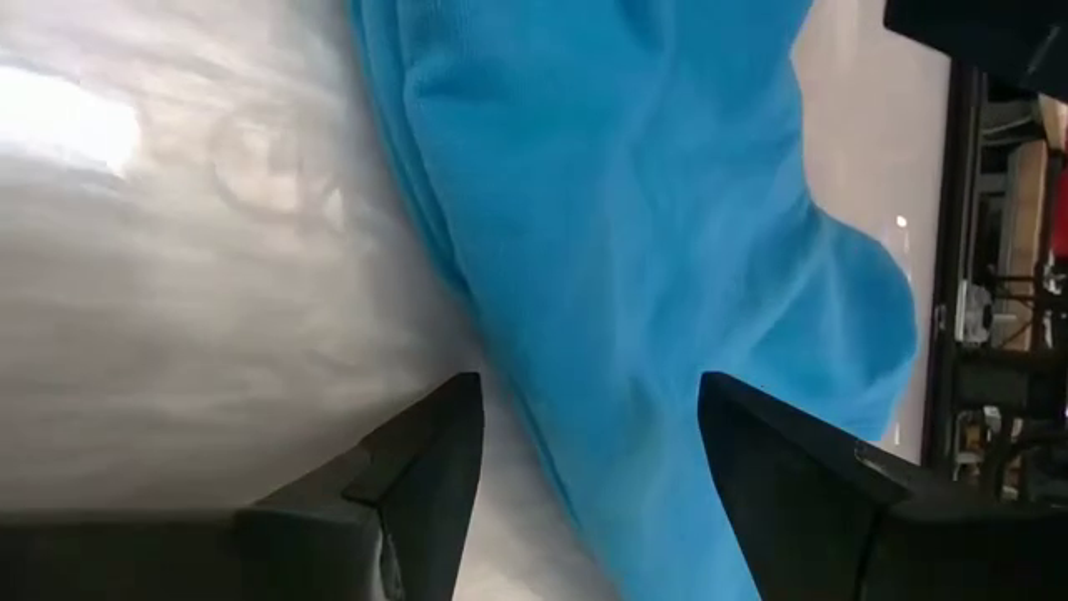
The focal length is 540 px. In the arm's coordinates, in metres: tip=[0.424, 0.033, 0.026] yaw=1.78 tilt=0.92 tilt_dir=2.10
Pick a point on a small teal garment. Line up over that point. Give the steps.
Small teal garment: at (646, 261)
Where the gripper would land: (528, 388)
Offset right in the picture ≈ 0.037 m
Offset up in the picture ≈ 0.027 m
Picture right, in the arm's axes = (cos(yaw), sin(yaw)) = (cos(1.78), sin(1.78)) = (-0.208, 0.978)
Picture up, in the arm's axes = (-sin(yaw), cos(yaw)) = (-0.978, -0.208)
Move = offset right · picture right + offset up · picture up = 0.037 · (-0.208, 0.978) + 0.027 · (-0.978, -0.208) = (-0.034, 0.031) m
Goal = tip + move = (0.424, 0.033) + (-0.034, 0.031) = (0.390, 0.064) m
Distance to move = √((-0.034)² + 0.031²) = 0.046 m
Lined up before moving (within 0.02 m)? 0.046 ≥ 0.02, so no
